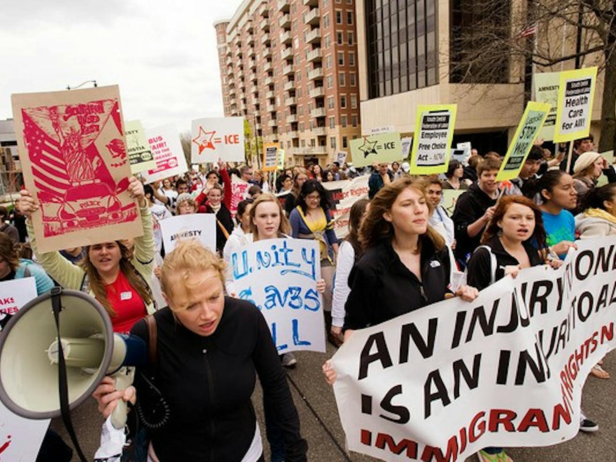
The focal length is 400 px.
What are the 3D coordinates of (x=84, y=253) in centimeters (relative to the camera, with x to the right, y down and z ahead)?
(-158, 16, 285)

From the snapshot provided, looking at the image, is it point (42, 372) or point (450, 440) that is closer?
point (42, 372)

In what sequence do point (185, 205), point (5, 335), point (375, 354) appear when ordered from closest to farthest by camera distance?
point (5, 335) < point (375, 354) < point (185, 205)

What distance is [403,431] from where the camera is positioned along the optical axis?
2.02 meters

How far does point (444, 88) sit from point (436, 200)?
26553 millimetres

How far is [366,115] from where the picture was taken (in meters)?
37.2

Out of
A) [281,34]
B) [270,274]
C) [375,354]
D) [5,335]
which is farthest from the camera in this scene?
[281,34]

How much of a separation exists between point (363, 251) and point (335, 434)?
1.42 m

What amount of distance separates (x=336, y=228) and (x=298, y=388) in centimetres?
229

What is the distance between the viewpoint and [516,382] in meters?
2.12

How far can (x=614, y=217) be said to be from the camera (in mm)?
3348

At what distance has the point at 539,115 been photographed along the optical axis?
4.44m

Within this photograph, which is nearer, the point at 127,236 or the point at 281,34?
the point at 127,236

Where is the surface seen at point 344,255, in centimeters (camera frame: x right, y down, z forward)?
(32, 22, 345)

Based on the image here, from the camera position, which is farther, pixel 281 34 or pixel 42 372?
pixel 281 34

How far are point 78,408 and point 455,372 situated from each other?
334 cm

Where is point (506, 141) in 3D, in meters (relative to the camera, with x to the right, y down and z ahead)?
(16.12, -7.30, 31.60)

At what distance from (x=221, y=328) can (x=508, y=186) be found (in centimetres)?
433

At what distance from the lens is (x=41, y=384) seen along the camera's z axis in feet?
4.00

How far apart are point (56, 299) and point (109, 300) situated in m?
1.51

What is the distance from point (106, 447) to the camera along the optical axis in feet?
4.12

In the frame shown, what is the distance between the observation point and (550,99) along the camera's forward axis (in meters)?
6.64

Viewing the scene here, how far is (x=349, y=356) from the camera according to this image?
79.0 inches
